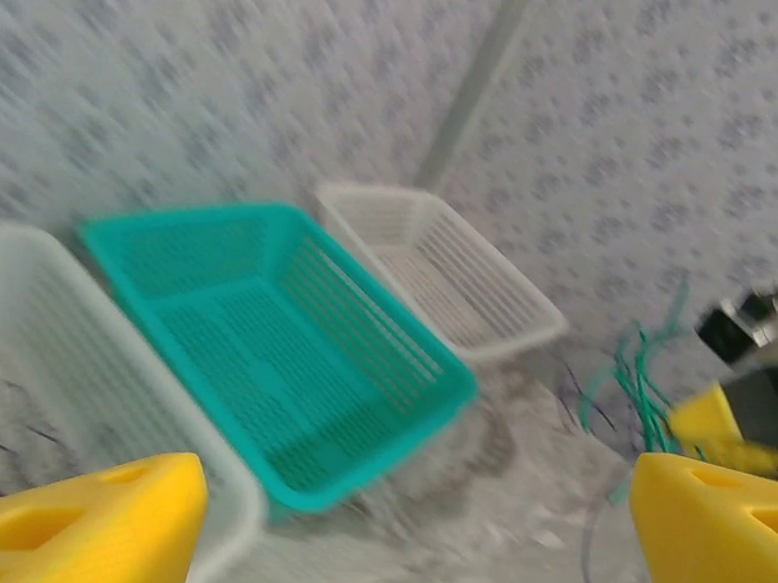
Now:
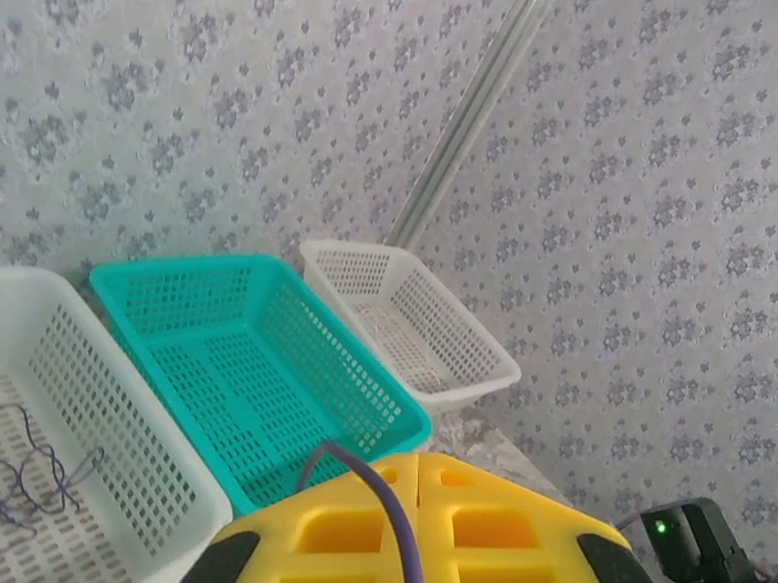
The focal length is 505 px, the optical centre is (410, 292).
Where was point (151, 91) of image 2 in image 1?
[135, 6]
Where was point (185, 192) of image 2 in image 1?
[184, 132]
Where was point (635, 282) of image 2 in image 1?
[695, 216]
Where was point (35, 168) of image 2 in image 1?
[4, 106]
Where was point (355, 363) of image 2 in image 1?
[389, 320]
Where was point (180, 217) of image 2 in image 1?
[180, 160]
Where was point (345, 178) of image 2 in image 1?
[363, 112]
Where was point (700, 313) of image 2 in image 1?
[773, 247]
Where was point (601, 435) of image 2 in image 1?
[654, 385]
